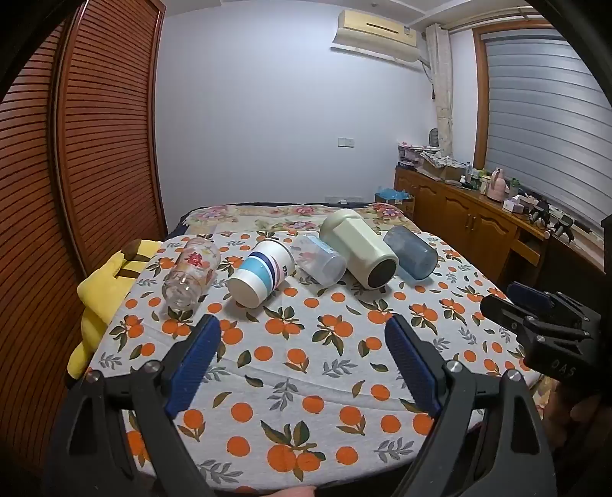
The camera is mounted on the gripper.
What's the range from the camera to the blue-striped paper cup @ (262, 273)?
0.30m
Would you say the surface at (340, 77) is behind the blue translucent cup @ (411, 252), depth-wise, from the camera's view? Yes or no?
yes
What's the distance between the wooden cabinet @ (470, 218) and the blue-striped paper cup @ (262, 273)?
1.65m
Depth check: is the wooden cabinet @ (470, 218) in front of the surface at (437, 190) from the camera's point of view? Yes or no?
yes
How far away from the viewer does the orange-print cloth @ (298, 367) sit?
0.23m
Depth estimate for the yellow plush toy @ (103, 290), please.
0.39m
